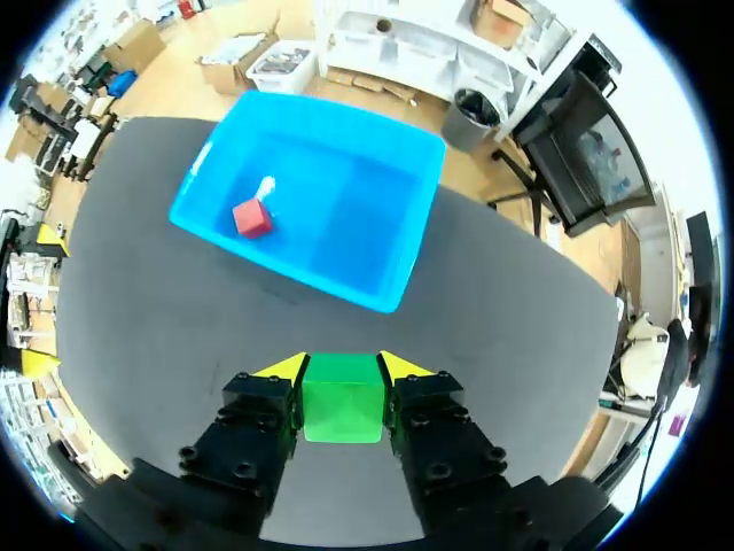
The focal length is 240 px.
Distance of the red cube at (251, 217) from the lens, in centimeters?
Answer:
22.0 centimeters, roughly.
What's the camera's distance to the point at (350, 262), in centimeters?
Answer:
Depth: 24.7 centimeters.
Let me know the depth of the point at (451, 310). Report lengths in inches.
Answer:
I'd estimate 9.7 inches.
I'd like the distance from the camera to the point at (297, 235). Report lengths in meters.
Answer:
Maybe 0.249 meters.
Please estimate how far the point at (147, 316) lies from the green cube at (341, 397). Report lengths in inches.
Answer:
roughly 11.9 inches
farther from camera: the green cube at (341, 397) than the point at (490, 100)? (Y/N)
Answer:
N
